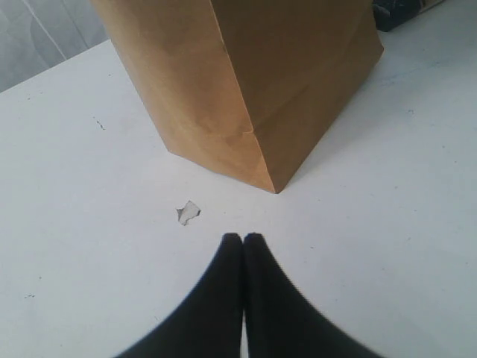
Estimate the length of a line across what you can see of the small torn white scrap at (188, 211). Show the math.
True size ≈ 2.0 cm
Endpoints: (178, 219), (196, 205)
Apparent size = √((196 − 178)² + (219 − 205)²) = 23 px
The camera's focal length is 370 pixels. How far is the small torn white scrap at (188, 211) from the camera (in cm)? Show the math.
Distance from the camera = focal length × true size / apparent size = 370 × 2.0 / 23 = 32.2 cm
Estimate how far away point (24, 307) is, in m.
0.289
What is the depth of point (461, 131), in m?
0.306
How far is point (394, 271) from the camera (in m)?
0.237
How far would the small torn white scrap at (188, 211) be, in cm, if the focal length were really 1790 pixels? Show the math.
Distance from the camera = focal length × true size / apparent size = 1790 × 2.0 / 23 = 155.7 cm
